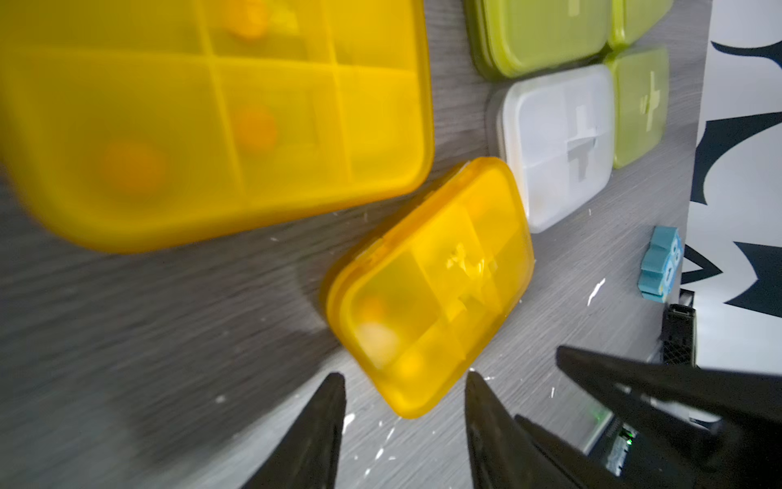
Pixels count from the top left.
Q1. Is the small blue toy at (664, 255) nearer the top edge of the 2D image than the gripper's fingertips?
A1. yes

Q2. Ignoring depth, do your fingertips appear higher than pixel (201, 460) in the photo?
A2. yes

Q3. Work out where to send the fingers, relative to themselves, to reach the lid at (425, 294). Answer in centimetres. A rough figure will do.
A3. 1 right, then 3 up, then 1 forward

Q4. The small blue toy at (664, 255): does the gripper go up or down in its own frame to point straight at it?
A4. down

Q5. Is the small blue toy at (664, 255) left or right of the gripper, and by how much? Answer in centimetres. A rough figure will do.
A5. 28 right

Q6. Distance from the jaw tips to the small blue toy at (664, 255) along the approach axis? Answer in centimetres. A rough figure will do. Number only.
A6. 19

